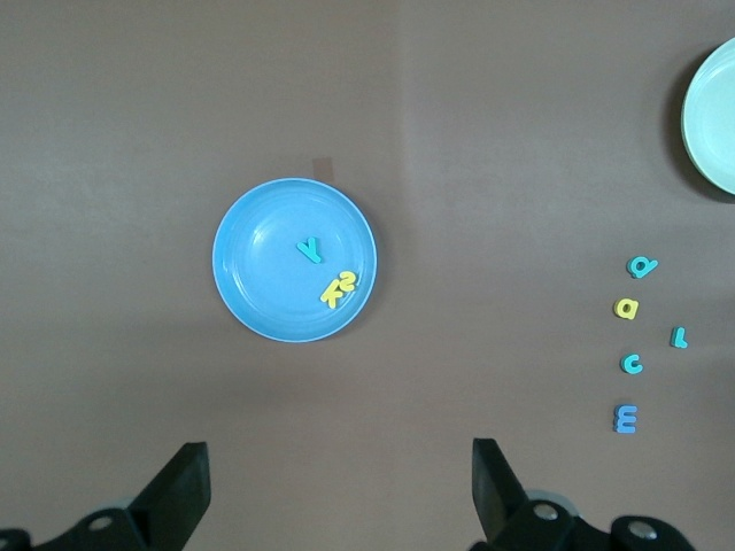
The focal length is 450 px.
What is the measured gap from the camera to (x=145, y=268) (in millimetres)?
560

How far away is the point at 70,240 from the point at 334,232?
1.099 feet

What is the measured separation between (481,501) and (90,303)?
1.909ft

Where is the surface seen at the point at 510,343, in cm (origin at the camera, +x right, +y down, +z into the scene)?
(17.8, 8.1, 56.7)

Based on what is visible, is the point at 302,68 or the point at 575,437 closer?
the point at 302,68

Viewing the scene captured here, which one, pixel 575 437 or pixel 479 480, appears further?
pixel 575 437

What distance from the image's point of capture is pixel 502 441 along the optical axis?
0.578 m

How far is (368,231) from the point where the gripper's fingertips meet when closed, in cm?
38.7

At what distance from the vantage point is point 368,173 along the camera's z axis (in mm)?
550

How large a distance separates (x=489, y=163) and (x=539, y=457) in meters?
0.385

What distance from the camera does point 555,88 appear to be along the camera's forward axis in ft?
1.776

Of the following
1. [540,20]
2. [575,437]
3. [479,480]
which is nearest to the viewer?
[479,480]

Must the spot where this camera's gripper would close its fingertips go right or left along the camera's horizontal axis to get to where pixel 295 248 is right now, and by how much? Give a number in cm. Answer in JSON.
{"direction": "left", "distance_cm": 8.3}

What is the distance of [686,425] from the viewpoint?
0.575m

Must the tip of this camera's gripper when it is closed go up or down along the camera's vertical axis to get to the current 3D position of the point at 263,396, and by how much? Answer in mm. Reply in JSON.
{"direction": "down", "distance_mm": 88}

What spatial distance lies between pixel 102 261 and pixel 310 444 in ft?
1.162

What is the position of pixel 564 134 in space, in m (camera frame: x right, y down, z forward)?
(0.239, -0.180, 0.546)

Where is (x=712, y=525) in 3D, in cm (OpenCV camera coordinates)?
(45.2, 32.4, 58.7)

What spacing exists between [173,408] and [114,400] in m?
0.079

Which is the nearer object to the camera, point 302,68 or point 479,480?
point 479,480

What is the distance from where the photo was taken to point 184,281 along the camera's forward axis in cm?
56.1

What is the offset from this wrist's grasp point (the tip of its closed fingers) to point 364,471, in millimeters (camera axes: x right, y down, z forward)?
(2, 188, 417)

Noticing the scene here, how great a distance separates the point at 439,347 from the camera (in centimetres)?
56.7

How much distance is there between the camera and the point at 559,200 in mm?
552

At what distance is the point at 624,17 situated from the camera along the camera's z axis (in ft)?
1.752

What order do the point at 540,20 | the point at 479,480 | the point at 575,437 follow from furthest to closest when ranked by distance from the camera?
the point at 575,437
the point at 540,20
the point at 479,480

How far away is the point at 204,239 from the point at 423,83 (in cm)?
33.2
